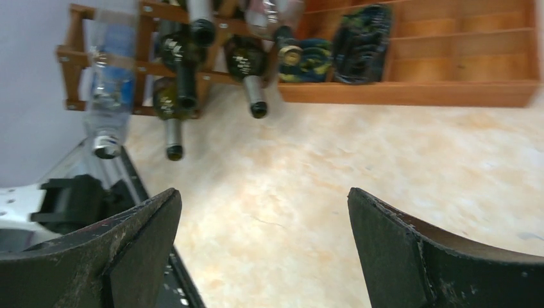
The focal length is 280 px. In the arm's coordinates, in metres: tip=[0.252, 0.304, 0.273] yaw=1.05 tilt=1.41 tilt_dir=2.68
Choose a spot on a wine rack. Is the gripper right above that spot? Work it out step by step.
Wine rack: pixel (71, 64)
Going straight down, the gripper lands at: (336, 266)
Gap right in the picture ~ -0.332 m
Gap up in the picture ~ 0.271 m
Picture right, in the arm's axes = (cos(yaw), sin(yaw)) = (cos(1.05), sin(1.05)) = (0.498, 0.867)
Picture up, in the arm's axes = (-sin(yaw), cos(yaw)) = (-0.867, 0.498)
Move = gap right * picture right + gap up * picture up = -0.332 * (0.498, 0.867) + 0.271 * (-0.867, 0.498) = (-0.400, -0.153) m
Target = tip + move = (0.252, 0.304) + (-0.400, -0.153) = (-0.148, 0.151) m
Distance to move = sqrt((-0.400)**2 + (-0.153)**2) = 0.428 m
Lined up (within 0.02 m)? 0.428 >= 0.02, so no
